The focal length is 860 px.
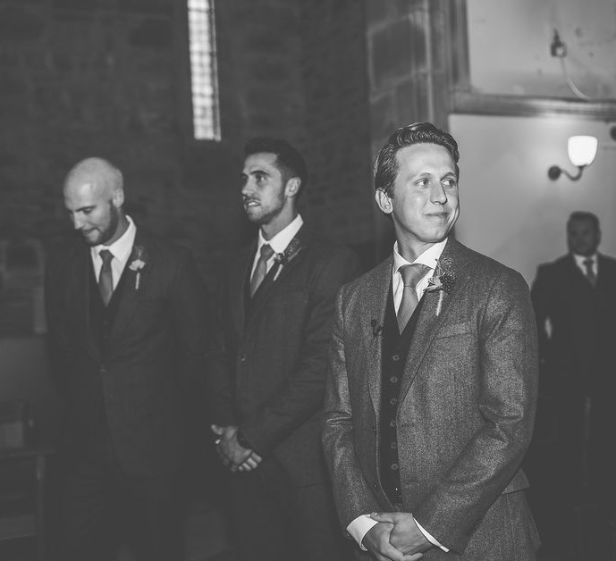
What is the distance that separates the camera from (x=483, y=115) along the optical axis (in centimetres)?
644

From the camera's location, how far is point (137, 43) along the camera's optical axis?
9.68m

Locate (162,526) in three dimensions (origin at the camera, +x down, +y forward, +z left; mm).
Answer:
(861, 2986, 509)

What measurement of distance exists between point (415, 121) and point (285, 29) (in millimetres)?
5120

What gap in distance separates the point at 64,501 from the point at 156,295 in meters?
0.78

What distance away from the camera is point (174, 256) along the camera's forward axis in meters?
3.13

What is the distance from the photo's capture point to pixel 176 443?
10.1 feet

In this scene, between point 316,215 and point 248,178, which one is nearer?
point 248,178

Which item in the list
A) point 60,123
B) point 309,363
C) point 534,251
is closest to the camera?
point 309,363

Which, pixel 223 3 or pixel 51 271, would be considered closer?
pixel 51 271

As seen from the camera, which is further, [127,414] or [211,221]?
[211,221]

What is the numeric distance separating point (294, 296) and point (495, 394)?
1.15m

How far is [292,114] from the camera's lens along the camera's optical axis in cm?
1038

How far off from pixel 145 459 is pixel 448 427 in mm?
1426

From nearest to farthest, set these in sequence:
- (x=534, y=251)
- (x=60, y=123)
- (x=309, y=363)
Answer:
(x=309, y=363) → (x=534, y=251) → (x=60, y=123)

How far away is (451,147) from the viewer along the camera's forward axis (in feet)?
6.65

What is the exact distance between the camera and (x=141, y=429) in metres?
2.96

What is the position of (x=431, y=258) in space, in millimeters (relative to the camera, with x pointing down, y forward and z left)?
(-51, 2010, -290)

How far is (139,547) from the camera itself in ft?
10.1

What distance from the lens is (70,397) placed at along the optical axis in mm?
3087

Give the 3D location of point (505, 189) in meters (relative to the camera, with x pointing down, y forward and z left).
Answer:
(-0.70, 6.58, -1.52)

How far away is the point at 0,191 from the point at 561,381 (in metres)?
6.25

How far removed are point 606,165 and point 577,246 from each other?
1920 mm
